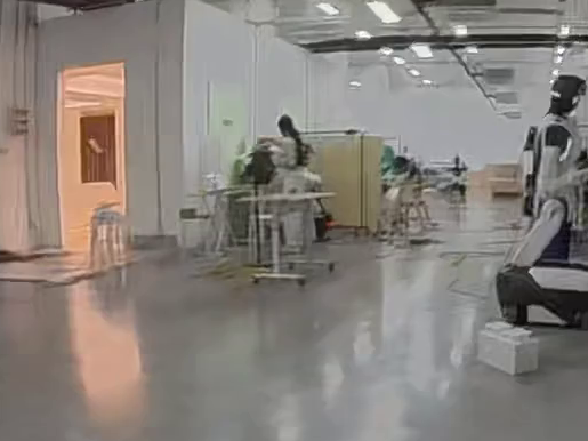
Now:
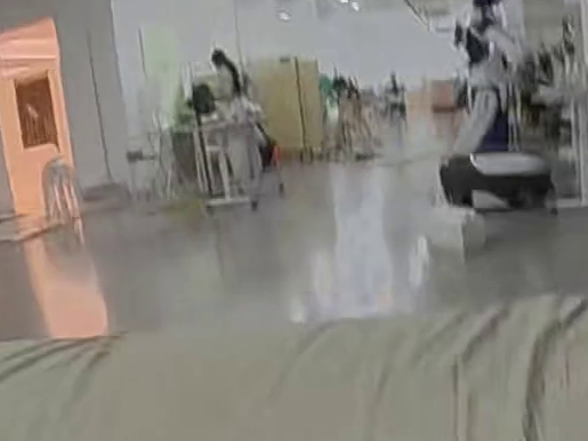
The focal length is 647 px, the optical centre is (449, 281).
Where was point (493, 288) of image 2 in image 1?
[540, 422]
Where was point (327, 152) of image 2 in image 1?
[382, 232]
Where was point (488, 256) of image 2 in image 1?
[539, 380]
